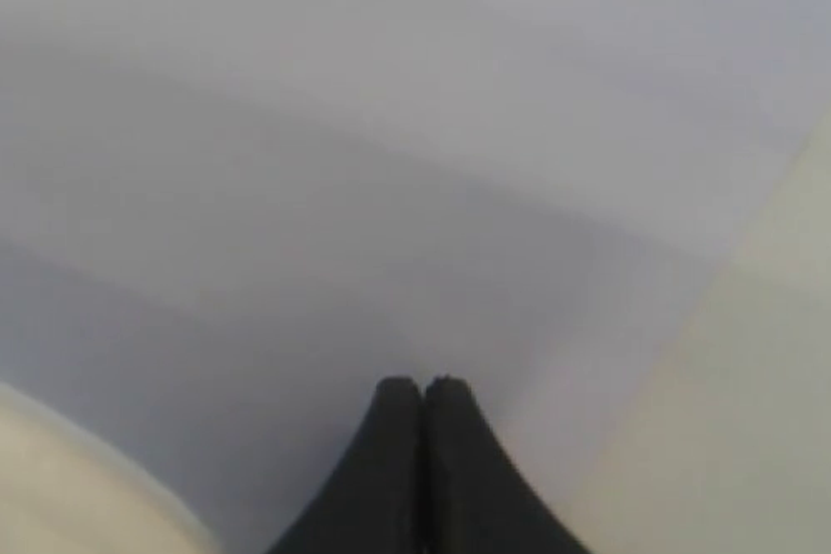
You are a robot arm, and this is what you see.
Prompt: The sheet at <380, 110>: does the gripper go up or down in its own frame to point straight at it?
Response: Move up.

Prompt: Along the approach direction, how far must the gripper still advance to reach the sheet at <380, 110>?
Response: 0.039 metres more.

